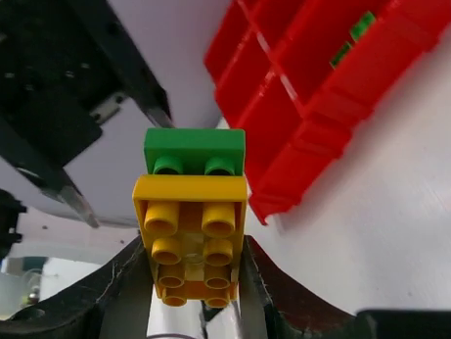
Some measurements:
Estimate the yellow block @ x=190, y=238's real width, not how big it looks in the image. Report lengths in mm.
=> 31 mm
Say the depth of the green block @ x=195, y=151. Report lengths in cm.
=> 11.8 cm
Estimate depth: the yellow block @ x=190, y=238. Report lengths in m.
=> 0.122 m
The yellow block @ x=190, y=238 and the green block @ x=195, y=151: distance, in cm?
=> 2.7 cm
